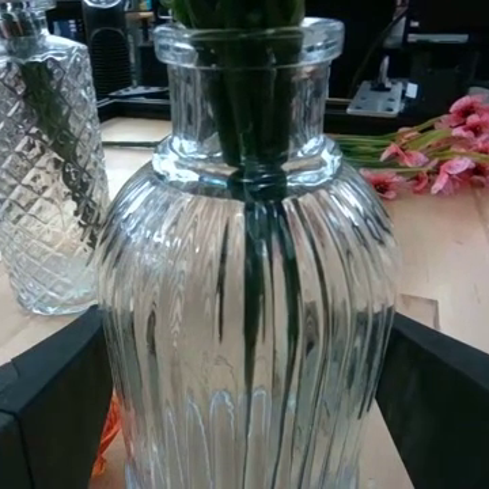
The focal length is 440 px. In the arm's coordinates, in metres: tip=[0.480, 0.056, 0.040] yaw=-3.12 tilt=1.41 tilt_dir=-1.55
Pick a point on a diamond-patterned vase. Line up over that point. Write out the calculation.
Diamond-patterned vase: pixel (22, 76)
Going straight down, the gripper lands at: (235, 470)
Gap right in the picture ≈ -0.076 m
Gap up in the picture ≈ 0.087 m
Picture right, in the arm's axes = (cos(yaw), sin(yaw)) = (cos(-3.12), sin(-3.12)) = (-1.000, -0.022)
Picture up, in the arm's axes = (-sin(yaw), cos(yaw)) = (0.022, -1.000)
Move = gap right · picture right + gap up · picture up = -0.076 · (-1.000, -0.022) + 0.087 · (0.022, -1.000) = (0.078, -0.085) m
New position = tip + move = (0.480, 0.056) + (0.078, -0.085) = (0.558, -0.029) m
Length of the move = √(0.078² + (-0.085)²) = 0.115 m
Lined up before the move (within 0.02 m)? 0.115 ≥ 0.02, so no
